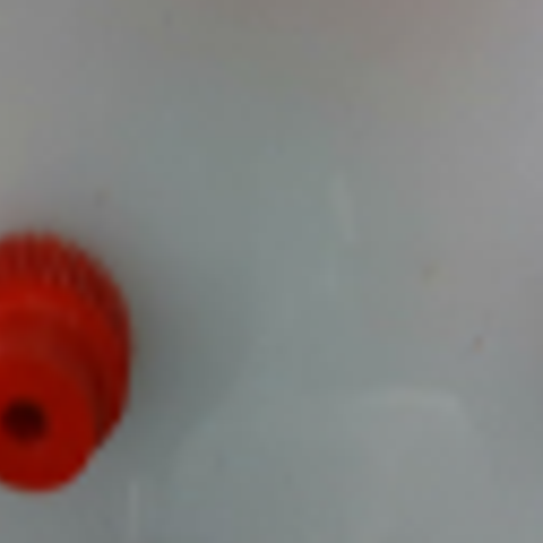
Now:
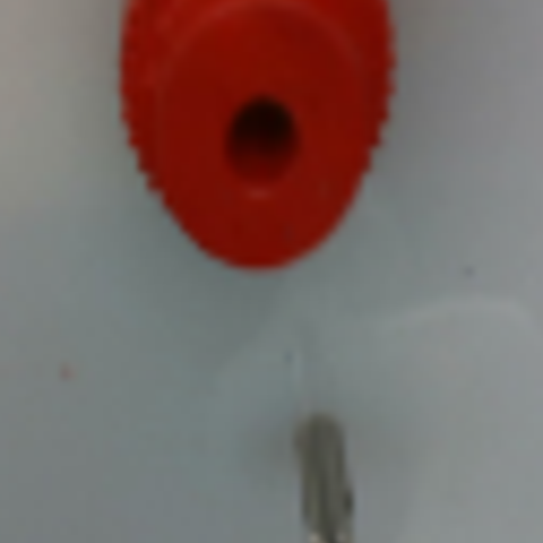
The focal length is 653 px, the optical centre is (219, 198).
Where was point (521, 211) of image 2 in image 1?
out of view
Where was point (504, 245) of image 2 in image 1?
out of view
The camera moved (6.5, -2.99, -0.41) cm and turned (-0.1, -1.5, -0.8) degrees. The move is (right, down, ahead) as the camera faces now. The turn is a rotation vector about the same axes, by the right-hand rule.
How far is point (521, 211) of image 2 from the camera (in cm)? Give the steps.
Same point in image 1: out of view, so can't triangulate
Depth ≈ 22.7 cm
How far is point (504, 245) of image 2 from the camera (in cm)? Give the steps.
Same point in image 1: out of view, so can't triangulate
Depth ≈ 23.1 cm
